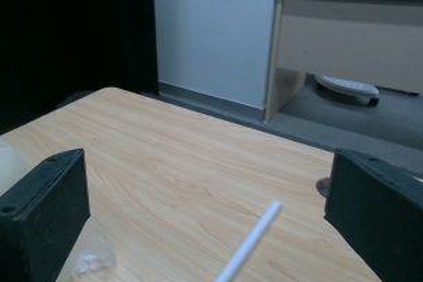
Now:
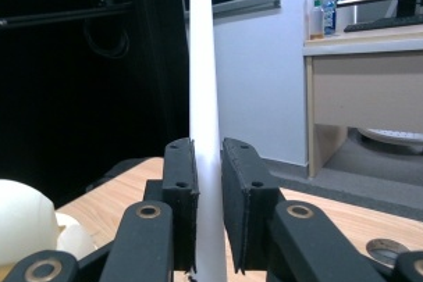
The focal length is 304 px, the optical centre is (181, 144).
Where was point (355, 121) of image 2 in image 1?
[315, 68]
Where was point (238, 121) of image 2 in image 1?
[201, 58]
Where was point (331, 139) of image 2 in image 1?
[290, 85]
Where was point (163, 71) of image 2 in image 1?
out of view
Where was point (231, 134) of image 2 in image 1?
[193, 71]
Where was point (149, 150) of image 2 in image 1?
[106, 83]
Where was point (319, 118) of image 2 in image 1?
[281, 62]
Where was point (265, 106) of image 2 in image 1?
[229, 44]
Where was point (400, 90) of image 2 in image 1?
[361, 40]
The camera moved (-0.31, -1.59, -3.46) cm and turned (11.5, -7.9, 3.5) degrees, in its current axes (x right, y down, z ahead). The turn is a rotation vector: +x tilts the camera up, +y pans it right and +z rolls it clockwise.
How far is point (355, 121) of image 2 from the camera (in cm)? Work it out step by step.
Match in image 1: (315, 68)
Lens distortion: small
With the camera's turn undone = (315, 68) rotated by (-11.5, 7.9, -3.5) degrees = (360, 118)
Disparity in x = 360 - 355 = 5 px, too small to triangulate
Depth by eye ≈ 141.2 cm
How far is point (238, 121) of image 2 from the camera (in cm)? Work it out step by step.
Match in image 1: (201, 58)
Lens distortion: small
With the camera's turn undone = (201, 58) rotated by (-11.5, 7.9, -3.5) degrees = (239, 118)
Disparity in y = 118 - 121 = -3 px, too small to triangulate
Depth by eye ≈ 181.9 cm
